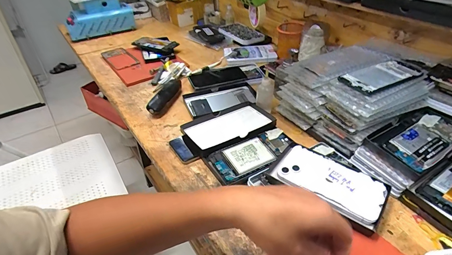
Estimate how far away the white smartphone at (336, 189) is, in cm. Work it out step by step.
Edge pixels: (281, 158), (383, 208)
True size parallel to the image plane: about 18.2 cm
Size in the image = sqrt((383 - 281)^2 + (208 - 158)^2) = 114 px
Focal length: about 290 px
Distance from the camera = focal length * true size / size in the image = 290 * 18.2 / 114 = 46.3 cm
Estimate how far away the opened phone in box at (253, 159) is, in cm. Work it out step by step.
Edge pixels: (212, 173), (293, 142)
True size parallel to the image plane: about 16.1 cm
Size in the image = sqrt((293 - 212)^2 + (173 - 142)^2) = 87 px
Distance from the camera = focal length * true size / size in the image = 290 * 16.1 / 87 = 53.7 cm
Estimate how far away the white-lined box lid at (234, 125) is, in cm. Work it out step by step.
Edge pixels: (189, 148), (271, 114)
True size parallel to the image plane: about 18.7 cm
Size in the image = sqrt((271 - 189)^2 + (148 - 114)^2) = 89 px
Distance from the camera = focal length * true size / size in the image = 290 * 18.7 / 89 = 60.9 cm
